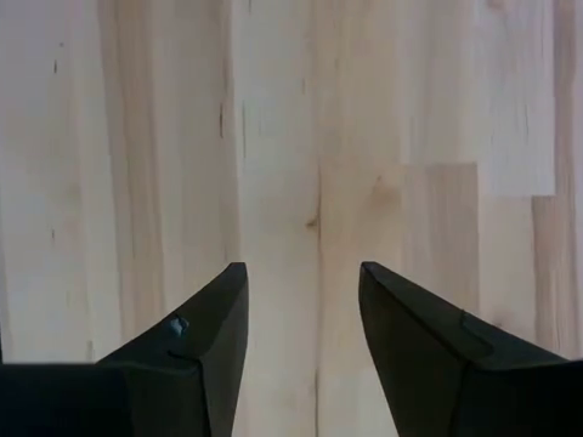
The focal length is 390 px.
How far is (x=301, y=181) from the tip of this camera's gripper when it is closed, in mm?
117

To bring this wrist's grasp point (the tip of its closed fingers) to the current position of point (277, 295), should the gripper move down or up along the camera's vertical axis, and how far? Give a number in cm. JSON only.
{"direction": "down", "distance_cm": 2.5}

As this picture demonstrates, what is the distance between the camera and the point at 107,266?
0.22m

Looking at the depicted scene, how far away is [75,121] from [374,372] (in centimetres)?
21.9

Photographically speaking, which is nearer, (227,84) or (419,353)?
(419,353)

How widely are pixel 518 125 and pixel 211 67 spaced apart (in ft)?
0.56

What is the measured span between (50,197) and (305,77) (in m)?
0.16

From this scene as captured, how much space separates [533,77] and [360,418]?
0.704 feet

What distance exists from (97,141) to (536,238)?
25.1 cm

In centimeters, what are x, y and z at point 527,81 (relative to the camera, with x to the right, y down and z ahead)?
(13.0, -7.5, 22.1)

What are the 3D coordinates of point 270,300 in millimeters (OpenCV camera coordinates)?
(-12, 46, 223)

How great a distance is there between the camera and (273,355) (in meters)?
0.23

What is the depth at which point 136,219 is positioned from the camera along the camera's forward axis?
8.57 inches

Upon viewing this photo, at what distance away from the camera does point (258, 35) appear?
0.21 metres

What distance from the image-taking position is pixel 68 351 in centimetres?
22.0

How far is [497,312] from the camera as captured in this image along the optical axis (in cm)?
22.8

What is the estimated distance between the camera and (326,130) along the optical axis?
219mm

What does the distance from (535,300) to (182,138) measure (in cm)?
21.8

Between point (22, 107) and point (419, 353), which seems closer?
point (419, 353)

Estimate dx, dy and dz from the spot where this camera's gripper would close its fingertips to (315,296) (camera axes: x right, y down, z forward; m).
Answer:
(0.007, 0.026, 0.114)

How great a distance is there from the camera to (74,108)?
0.21m

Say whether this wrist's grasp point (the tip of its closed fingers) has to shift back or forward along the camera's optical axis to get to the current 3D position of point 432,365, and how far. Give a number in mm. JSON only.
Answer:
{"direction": "back", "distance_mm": 39}

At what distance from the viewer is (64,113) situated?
8.38 inches

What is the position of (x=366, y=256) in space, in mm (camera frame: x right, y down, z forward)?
(41, 21, 223)
